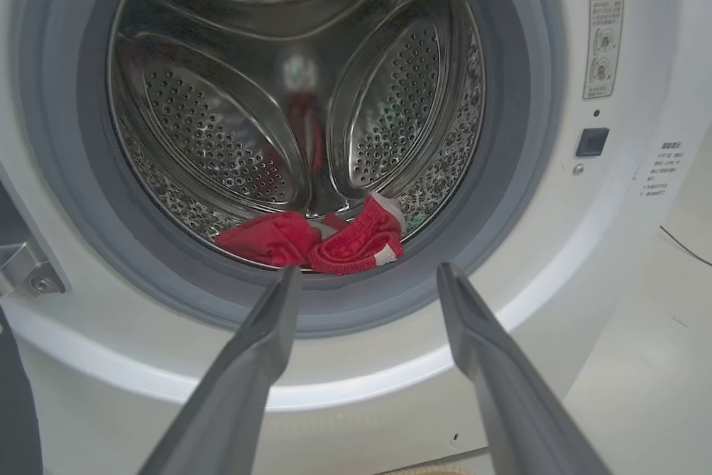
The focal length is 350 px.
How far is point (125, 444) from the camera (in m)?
0.28
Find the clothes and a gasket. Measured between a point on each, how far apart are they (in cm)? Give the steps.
Clothes: pixel (334, 244), depth ≈ 31.4 cm
Gasket: pixel (72, 199), depth ≈ 17.3 cm
Difference across the image ≈ 12.7 cm
Depth difference = 31.4 - 17.3 = 14.1 cm
Straight-line distance = √(difference across the image² + depth difference²) = √(12.7² + 14.1²) = 19.0 cm
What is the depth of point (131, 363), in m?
0.24
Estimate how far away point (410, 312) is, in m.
0.28
